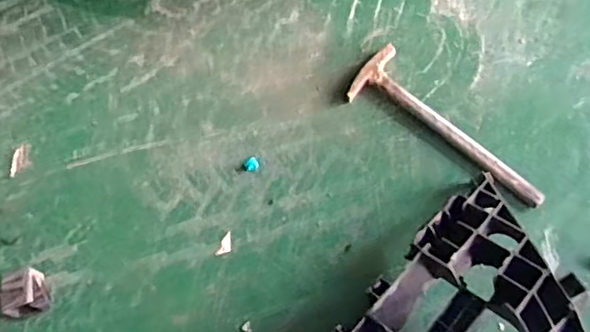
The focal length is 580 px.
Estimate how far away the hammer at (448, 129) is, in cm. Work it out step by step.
Edges: (378, 51), (535, 207)
Real span across the line of sight ≈ 30.9 cm
Span in pixels = √((535 - 378)² + (207 - 51)²) = 221 px
Depth = focal length × real span / span in pixels = 580 × 30.9 / 221 = 81.1 cm
